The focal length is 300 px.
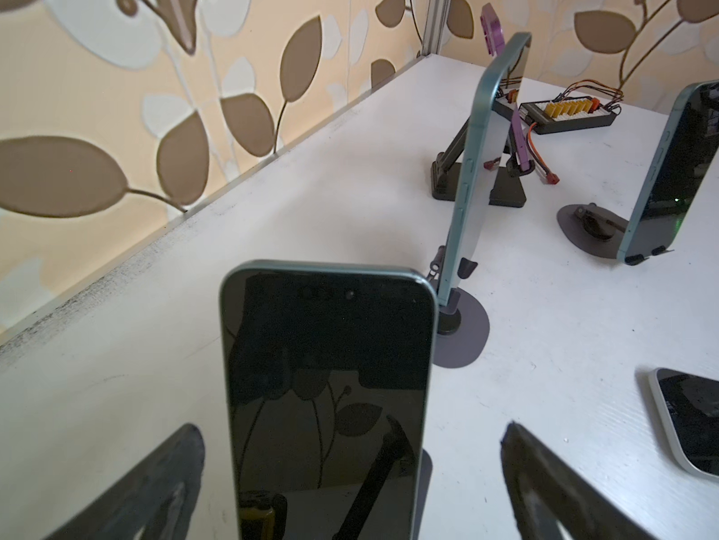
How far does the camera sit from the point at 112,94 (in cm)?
27.4

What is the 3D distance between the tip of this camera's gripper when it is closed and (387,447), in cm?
2.3

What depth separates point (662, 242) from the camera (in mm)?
314

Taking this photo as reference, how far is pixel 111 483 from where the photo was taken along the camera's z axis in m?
0.201

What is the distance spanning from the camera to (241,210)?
0.363 metres

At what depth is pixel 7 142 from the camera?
232 millimetres

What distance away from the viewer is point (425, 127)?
1.623 feet

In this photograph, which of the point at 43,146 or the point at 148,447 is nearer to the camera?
the point at 148,447

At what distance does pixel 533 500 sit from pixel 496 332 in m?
0.213

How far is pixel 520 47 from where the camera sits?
139 millimetres

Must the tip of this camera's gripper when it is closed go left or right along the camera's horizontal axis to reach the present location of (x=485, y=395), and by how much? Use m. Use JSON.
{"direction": "right", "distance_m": 0.104}

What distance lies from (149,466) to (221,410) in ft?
0.574

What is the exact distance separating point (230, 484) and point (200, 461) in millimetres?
141

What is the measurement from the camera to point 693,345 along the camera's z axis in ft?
0.902

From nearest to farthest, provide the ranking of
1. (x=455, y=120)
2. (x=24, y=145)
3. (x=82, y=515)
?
(x=82, y=515)
(x=24, y=145)
(x=455, y=120)

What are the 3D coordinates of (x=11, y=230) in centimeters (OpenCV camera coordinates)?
(-30.1, -3.2, 25.5)

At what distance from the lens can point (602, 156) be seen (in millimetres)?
455

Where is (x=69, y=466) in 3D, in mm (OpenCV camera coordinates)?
(-201, 127, 205)

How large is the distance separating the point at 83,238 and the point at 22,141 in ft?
0.305

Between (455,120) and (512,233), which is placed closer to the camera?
(512,233)

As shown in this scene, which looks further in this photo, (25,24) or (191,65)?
(191,65)

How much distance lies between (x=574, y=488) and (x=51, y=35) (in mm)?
392

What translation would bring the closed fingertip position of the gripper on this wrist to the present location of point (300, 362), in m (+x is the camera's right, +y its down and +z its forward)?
(-0.018, -0.021, 0.009)

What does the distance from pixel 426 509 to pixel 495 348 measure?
0.428ft

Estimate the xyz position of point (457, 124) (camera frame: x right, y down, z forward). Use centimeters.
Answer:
(16.2, -22.4, 50.0)

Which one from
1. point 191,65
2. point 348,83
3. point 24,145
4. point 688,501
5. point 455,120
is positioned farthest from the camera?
point 348,83

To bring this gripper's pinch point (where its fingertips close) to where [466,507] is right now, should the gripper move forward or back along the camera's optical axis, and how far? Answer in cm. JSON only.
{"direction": "forward", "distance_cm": 10.6}
